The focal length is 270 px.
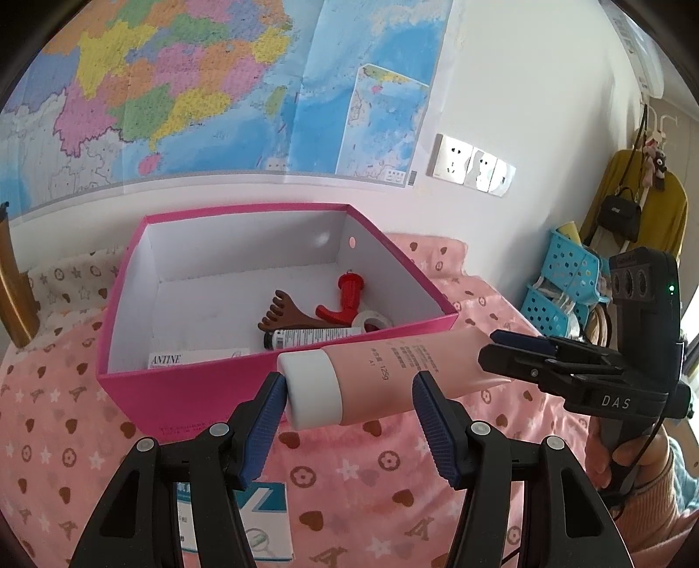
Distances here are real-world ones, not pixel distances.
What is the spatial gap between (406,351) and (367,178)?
0.34 m

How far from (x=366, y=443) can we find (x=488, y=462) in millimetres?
189

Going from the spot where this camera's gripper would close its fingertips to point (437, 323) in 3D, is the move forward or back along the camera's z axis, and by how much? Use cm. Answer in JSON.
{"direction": "forward", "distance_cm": 9.5}

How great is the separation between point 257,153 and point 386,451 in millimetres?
388

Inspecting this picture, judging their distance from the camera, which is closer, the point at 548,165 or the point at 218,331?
the point at 218,331

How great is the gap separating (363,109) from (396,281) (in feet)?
0.86

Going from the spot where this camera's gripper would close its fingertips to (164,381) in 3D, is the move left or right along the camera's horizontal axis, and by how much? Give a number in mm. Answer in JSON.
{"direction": "left", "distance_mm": 112}

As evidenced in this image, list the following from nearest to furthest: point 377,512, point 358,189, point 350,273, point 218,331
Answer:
point 377,512, point 218,331, point 350,273, point 358,189

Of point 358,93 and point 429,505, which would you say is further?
point 358,93

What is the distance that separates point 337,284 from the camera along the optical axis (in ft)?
1.31

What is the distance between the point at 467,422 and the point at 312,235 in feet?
1.17

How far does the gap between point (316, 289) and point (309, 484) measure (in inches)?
10.24

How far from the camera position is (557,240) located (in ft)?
2.19

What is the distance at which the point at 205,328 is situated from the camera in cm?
28.3

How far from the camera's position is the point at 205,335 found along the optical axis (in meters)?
0.28

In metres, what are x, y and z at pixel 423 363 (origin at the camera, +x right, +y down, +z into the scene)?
(0.042, 0.032, 0.148)

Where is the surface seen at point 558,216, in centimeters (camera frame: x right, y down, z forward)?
(69.9, -30.4, 66.7)

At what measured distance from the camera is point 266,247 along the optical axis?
0.37 meters

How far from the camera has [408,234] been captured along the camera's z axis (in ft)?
1.60

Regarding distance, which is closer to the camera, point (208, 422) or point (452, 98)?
point (208, 422)

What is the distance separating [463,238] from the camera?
0.56m

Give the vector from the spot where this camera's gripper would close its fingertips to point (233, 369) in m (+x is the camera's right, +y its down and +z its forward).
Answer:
(-0.072, 0.003, 0.021)

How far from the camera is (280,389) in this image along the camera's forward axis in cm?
10.9

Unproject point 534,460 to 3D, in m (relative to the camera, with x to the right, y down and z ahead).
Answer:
(0.058, 0.049, 0.060)

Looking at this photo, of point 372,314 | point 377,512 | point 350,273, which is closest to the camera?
point 377,512

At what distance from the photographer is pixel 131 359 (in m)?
0.17

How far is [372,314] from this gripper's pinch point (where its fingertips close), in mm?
197
